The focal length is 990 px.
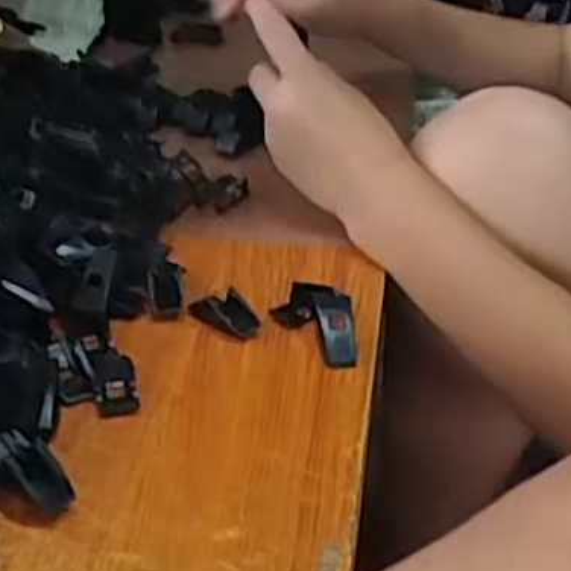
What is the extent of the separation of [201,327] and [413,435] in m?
0.195

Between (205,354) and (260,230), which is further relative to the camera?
(260,230)

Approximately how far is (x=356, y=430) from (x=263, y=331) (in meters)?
0.088

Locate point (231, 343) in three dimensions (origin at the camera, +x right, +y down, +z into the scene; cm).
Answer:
(-2.7, 3.0, 50.2)

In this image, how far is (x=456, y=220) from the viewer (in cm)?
55.5

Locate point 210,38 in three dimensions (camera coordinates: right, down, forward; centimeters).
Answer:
(-7.3, -24.2, 98.4)

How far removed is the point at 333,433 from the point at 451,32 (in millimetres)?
502

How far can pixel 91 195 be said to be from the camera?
2.024ft

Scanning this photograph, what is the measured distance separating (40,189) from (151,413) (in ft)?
0.702

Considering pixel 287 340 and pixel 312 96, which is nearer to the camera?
pixel 287 340

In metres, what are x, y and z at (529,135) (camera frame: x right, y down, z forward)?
(0.145, -0.088, 0.584)

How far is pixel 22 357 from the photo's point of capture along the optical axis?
1.452 ft

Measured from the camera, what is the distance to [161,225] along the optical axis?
0.615 metres

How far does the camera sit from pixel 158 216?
0.615m

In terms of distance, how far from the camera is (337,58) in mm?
861

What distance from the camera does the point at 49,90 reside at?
734 mm

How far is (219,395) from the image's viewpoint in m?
0.463

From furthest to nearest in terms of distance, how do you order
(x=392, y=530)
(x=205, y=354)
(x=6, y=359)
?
(x=392, y=530) > (x=205, y=354) > (x=6, y=359)

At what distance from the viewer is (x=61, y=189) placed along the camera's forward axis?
610 millimetres

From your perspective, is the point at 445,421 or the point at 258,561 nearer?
the point at 258,561

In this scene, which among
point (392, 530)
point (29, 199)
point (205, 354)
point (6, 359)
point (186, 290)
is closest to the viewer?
point (6, 359)

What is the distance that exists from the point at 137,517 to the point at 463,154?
29.9cm

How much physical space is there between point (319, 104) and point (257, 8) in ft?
0.235
